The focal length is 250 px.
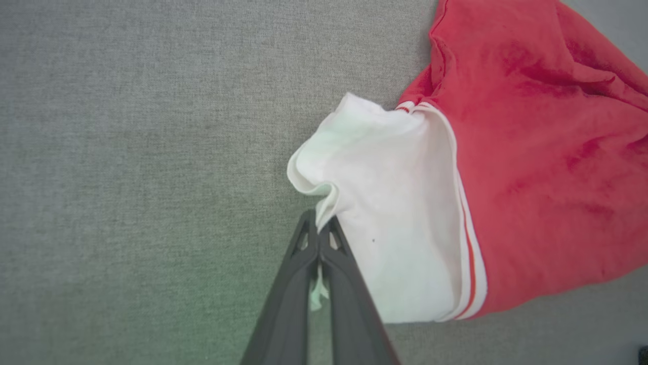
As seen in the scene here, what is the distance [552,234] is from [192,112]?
0.231 m

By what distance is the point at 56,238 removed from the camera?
4.27 inches

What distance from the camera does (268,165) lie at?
5.24 inches

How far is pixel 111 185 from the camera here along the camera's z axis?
11.7 centimetres

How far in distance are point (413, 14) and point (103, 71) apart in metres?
0.198

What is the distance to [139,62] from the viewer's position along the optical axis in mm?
133

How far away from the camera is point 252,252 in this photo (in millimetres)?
124

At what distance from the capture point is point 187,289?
11.6cm

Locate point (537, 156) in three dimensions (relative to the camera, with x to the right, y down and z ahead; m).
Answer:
(0.148, -0.014, 0.167)

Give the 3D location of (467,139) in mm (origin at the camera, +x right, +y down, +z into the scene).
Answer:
(90, -23, 154)

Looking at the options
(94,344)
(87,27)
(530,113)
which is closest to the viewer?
(94,344)

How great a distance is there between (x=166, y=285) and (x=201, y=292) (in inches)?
0.64

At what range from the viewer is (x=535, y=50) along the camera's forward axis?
17.7 cm

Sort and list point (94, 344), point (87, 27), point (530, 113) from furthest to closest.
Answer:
point (530, 113), point (87, 27), point (94, 344)

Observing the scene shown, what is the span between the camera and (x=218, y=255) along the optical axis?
12.1 centimetres

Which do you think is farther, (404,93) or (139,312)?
(404,93)

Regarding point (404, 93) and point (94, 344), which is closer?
point (94, 344)

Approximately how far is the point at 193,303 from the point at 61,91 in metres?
0.129

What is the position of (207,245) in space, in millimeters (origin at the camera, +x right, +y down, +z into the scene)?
(-56, 34, 121)

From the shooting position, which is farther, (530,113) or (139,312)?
(530,113)

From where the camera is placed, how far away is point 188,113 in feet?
0.430

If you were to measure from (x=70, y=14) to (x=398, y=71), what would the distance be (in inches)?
7.88

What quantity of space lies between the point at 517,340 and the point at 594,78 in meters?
0.214
